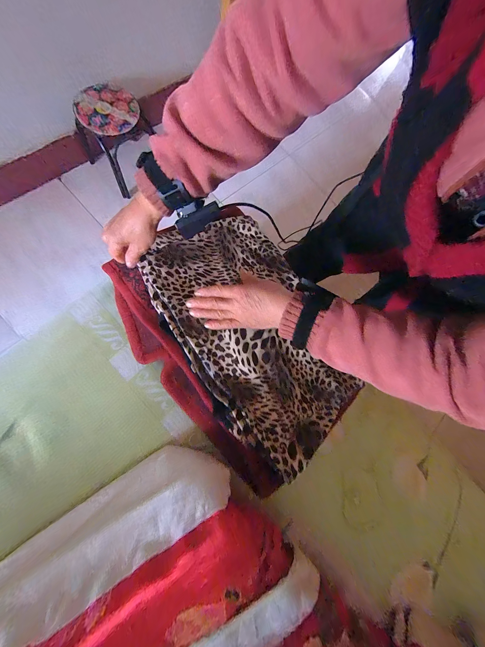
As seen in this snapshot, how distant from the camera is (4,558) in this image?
1.102 feet

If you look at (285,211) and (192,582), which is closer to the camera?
(192,582)

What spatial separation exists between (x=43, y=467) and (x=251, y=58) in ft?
1.964

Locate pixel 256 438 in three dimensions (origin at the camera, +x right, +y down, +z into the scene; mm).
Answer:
(23, 190, 380)

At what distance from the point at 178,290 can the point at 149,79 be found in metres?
1.053

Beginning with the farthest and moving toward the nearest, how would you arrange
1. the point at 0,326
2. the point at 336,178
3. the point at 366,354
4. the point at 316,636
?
the point at 336,178
the point at 0,326
the point at 316,636
the point at 366,354

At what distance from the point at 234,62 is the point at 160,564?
0.542 meters

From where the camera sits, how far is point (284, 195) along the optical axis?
117.7 cm

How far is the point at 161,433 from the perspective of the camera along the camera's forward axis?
40.7 centimetres

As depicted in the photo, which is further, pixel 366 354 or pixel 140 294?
pixel 140 294

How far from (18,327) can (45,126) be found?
718 millimetres

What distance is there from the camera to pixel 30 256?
874mm

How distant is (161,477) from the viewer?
1.147 ft

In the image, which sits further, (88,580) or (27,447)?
(27,447)

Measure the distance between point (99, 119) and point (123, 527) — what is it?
1138mm

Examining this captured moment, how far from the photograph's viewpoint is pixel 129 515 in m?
0.325

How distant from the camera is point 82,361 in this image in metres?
0.419

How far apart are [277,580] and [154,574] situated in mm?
186

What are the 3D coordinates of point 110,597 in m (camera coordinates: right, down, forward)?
(-0.156, 0.324, 0.272)

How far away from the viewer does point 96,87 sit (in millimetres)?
800

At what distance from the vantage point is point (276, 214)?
1221mm

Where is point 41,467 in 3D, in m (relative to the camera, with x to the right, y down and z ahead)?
(-0.326, 0.233, 0.374)

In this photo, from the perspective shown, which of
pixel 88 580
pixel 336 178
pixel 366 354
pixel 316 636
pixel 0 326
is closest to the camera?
pixel 366 354
